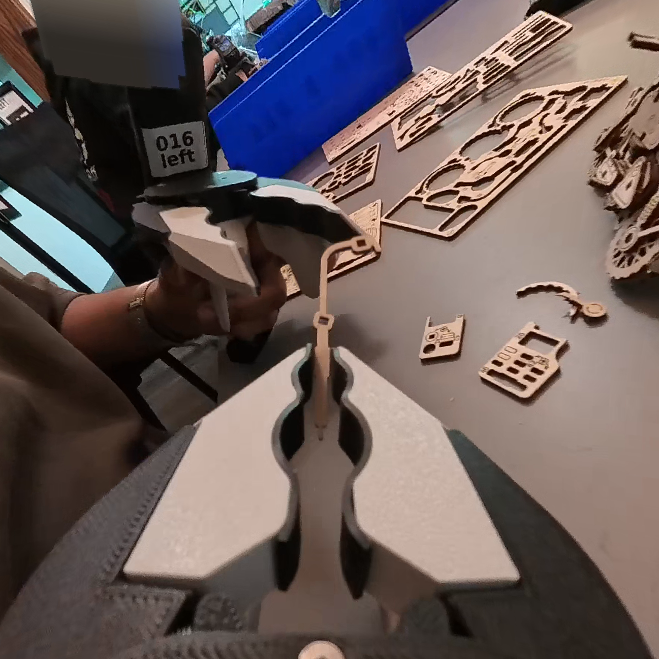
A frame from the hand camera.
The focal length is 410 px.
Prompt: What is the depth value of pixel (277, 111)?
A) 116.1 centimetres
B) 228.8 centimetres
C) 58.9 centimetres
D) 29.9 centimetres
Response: C)

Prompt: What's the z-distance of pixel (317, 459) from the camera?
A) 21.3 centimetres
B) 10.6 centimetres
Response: A)

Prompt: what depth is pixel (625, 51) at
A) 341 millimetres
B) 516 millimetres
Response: A)

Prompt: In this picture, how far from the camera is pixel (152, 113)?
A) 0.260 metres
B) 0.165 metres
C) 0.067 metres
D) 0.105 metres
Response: A)

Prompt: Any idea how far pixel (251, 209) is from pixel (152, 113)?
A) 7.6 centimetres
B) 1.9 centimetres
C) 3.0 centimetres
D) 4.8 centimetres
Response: A)

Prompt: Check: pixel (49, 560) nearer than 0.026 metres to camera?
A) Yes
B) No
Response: B)

